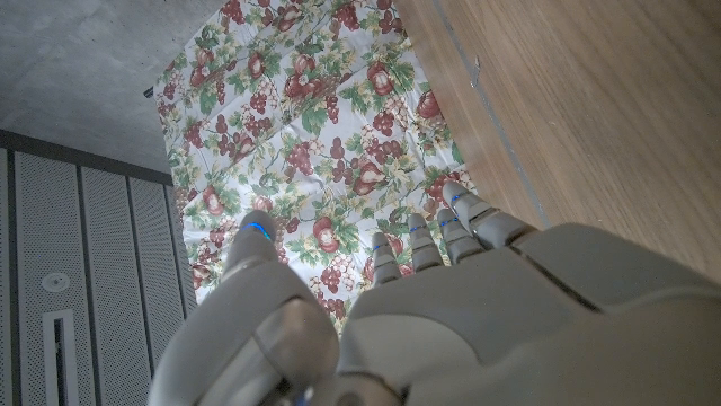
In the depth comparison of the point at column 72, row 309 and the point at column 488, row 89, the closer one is the point at column 488, row 89.
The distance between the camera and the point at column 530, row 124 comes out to 24.7 centimetres.
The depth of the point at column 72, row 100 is 99.2 centimetres.
